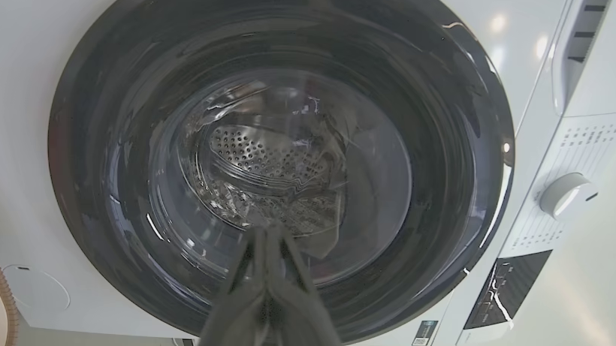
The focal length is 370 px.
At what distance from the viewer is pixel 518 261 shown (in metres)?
0.521

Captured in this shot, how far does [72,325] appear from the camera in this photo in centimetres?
56.7

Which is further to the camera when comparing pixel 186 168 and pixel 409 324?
pixel 409 324

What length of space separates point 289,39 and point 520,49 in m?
0.204

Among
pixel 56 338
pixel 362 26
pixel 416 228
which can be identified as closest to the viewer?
pixel 362 26

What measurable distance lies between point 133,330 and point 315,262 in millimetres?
349

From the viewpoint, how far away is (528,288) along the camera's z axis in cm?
57.0

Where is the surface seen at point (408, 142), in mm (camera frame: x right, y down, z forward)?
(99, -30, 378)

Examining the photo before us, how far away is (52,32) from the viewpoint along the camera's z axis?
31.0cm

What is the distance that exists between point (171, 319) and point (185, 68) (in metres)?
0.341

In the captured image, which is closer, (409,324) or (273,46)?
(273,46)

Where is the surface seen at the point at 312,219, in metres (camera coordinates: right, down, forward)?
(0.004, 0.062, 0.474)

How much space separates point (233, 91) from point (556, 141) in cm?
34.0

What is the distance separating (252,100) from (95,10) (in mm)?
162

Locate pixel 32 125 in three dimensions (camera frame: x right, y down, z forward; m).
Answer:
(-0.299, -0.052, 0.360)

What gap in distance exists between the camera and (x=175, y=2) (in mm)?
278

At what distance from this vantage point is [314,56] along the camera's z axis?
325mm

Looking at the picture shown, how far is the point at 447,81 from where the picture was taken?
1.077 ft

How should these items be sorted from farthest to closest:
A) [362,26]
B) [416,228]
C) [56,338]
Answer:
[56,338], [416,228], [362,26]

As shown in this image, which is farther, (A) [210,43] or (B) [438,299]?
(B) [438,299]

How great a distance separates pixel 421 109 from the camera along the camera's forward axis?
0.350 m

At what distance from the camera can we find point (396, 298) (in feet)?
1.531

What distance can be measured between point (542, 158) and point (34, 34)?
531 mm
